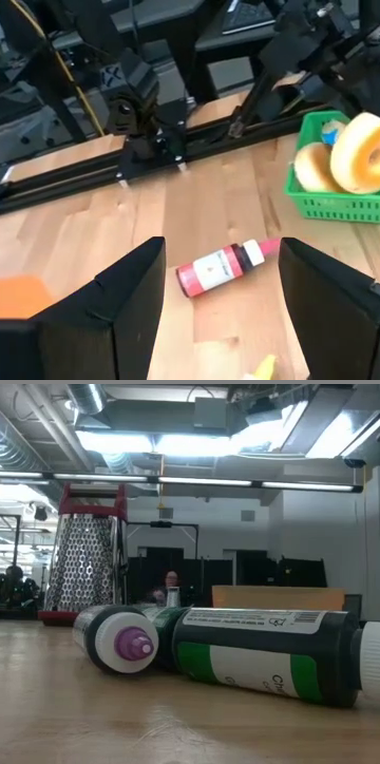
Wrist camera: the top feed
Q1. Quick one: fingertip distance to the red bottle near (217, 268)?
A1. around 26.9 cm

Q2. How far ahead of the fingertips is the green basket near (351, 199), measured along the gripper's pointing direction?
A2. around 24.2 cm

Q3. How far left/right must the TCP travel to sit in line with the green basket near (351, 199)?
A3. right: 16.0 cm

